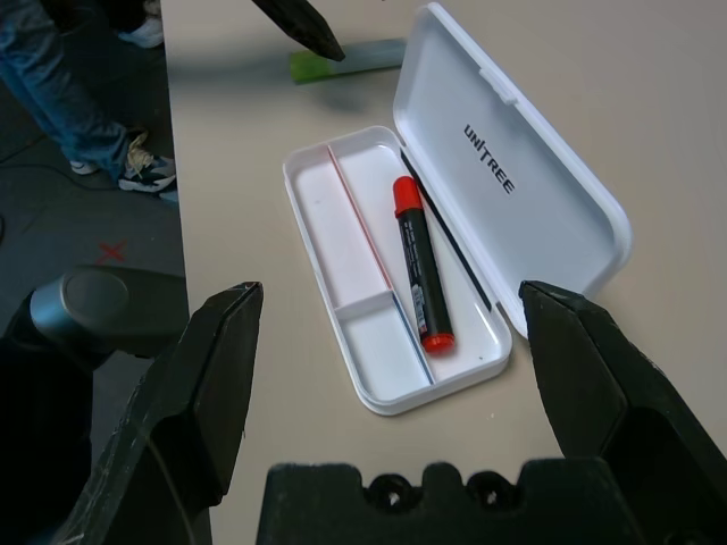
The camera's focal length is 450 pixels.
Distance from the case at pixel (x=518, y=210) to the red marker at pixel (x=429, y=307) in millimetres? Reply in plain English. -> It's about 68 millimetres.
Measure the width of the red marker at pixel (x=429, y=307) from the image. In millimetres, please. Reply in plain English. -> About 17 millimetres, judging by the image.
From where this photo was taken, how far away is the case at pixel (x=518, y=210) in millimetres? Reply in plain English. -> Maybe 227 millimetres.
Compute the depth of the red marker at pixel (x=429, y=307) in camera coordinates. In millimetres, please. Reply in plain English. -> Maybe 245 millimetres.
